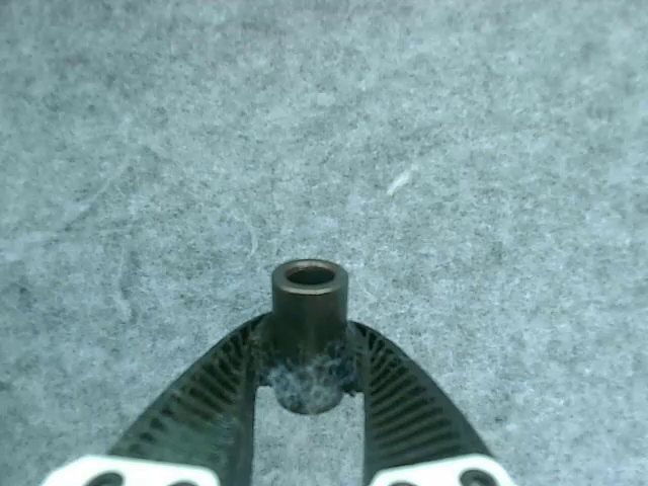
Please report the distance between the lens and the dark sleeve at (x=311, y=298).
A: 0.057 m
B: 0.033 m
C: 0.100 m
Answer: C
Please report the distance between the lens and the spot at pixel (x=15, y=431).
A: 0.114 m
B: 0.163 m
Answer: B
Please report the distance between the lens and the spot at pixel (x=333, y=271).
A: 0.058 m
B: 0.109 m
Answer: B
Please report the distance between the lens and the spot at pixel (x=123, y=63).
A: 0.470 m
B: 0.166 m
C: 0.098 m
D: 0.279 m
Answer: B
Please report the distance between the lens and the spot at pixel (x=139, y=55).
A: 0.321 m
B: 0.165 m
Answer: B
